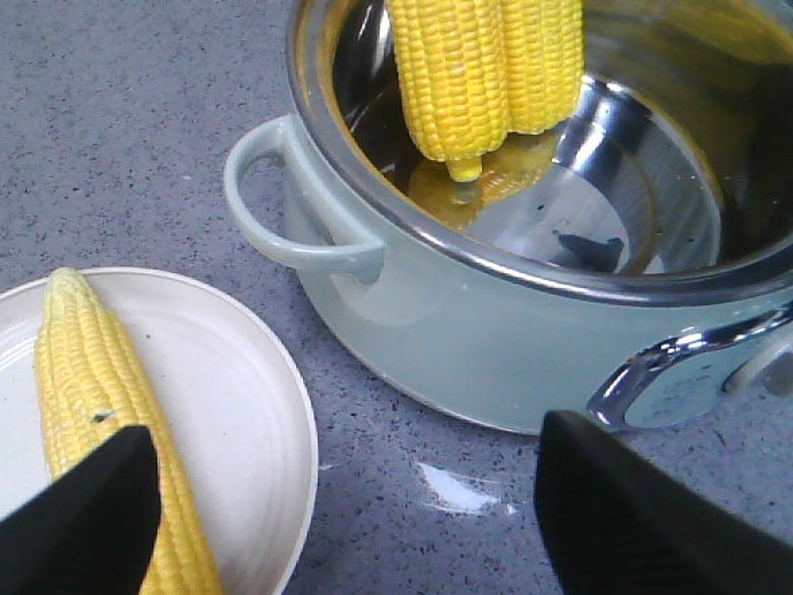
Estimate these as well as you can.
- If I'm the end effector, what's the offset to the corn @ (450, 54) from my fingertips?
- 48mm right; 62mm up; 208mm forward
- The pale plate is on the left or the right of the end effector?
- left
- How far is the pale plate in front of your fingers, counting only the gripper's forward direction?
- about 184mm
